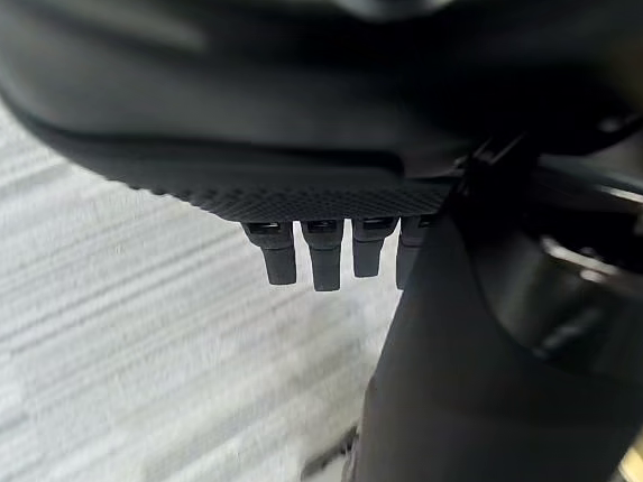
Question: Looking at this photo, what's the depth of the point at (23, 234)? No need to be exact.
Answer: 22 inches

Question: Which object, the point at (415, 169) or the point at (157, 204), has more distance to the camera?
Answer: the point at (157, 204)

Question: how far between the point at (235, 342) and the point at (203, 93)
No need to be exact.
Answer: 21 inches

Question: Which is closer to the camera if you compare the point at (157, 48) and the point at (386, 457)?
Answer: the point at (157, 48)

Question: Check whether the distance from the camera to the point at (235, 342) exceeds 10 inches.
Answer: yes

